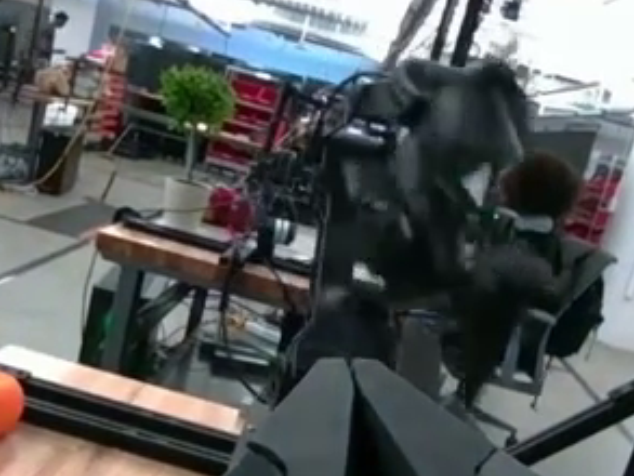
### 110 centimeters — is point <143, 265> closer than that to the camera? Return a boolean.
False

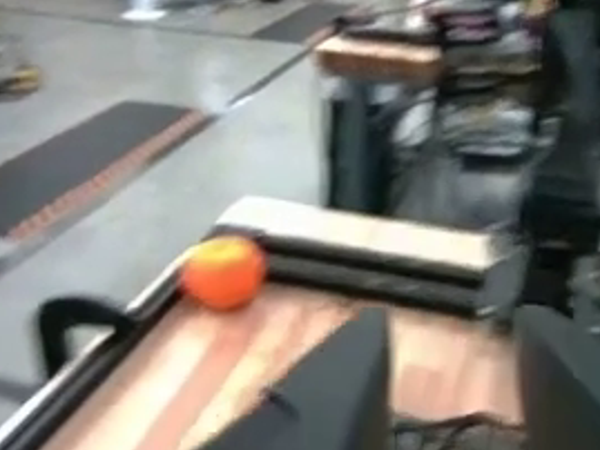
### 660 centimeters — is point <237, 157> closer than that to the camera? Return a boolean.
True

